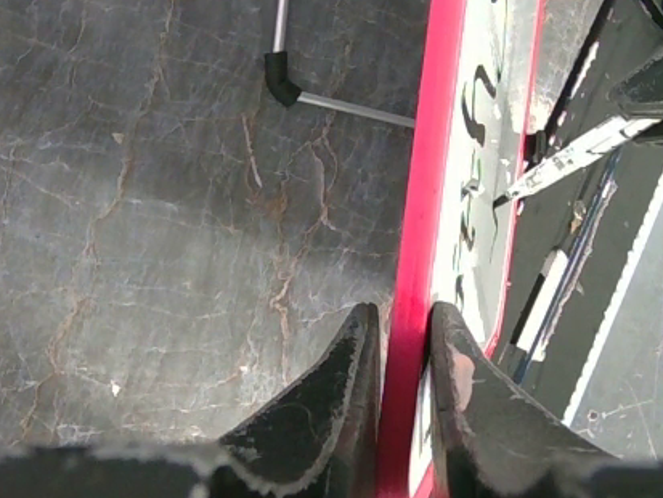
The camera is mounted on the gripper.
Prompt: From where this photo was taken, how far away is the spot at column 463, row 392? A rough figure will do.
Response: approx. 9 cm

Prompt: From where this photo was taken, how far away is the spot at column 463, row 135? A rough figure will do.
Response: approx. 15 cm

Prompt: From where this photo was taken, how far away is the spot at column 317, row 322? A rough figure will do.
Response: approx. 36 cm

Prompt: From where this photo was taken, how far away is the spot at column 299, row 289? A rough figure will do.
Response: approx. 35 cm

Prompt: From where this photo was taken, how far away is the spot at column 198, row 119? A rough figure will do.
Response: approx. 31 cm

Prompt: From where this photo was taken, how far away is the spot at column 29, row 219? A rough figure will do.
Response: approx. 29 cm

